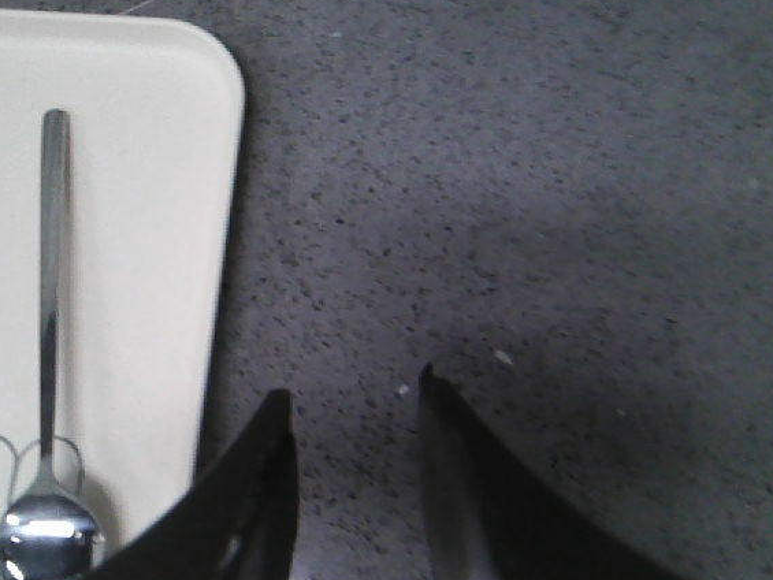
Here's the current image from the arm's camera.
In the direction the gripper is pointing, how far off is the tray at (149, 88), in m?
About 0.173m.
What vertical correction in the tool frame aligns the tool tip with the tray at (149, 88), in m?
0.037m up in the tool frame.
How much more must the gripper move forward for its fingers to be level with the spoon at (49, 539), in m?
About 0.073m along the axis.
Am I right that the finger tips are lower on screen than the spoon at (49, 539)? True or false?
False.
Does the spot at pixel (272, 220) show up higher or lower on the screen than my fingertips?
The spot at pixel (272, 220) is higher in the picture.
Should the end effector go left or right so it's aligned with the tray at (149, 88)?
Left, I think.
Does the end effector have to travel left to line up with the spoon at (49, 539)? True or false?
true
